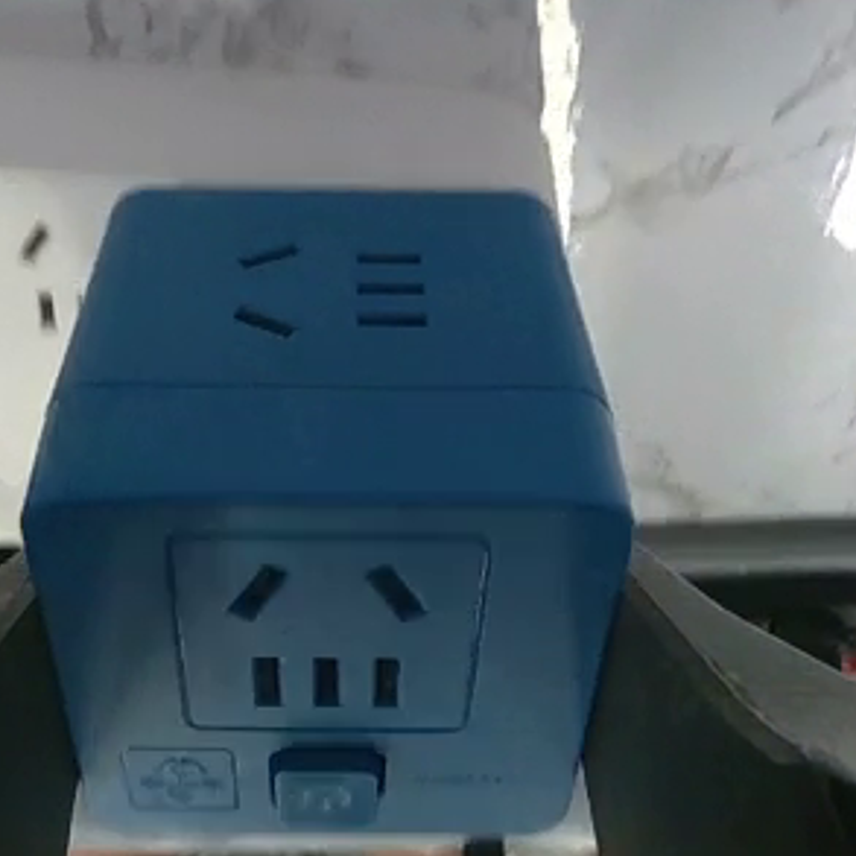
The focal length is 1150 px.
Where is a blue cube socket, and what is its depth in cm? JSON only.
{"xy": [328, 501], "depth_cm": 10.5}
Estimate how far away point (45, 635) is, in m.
0.118
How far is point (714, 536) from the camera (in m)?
0.356
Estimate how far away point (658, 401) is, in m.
0.281
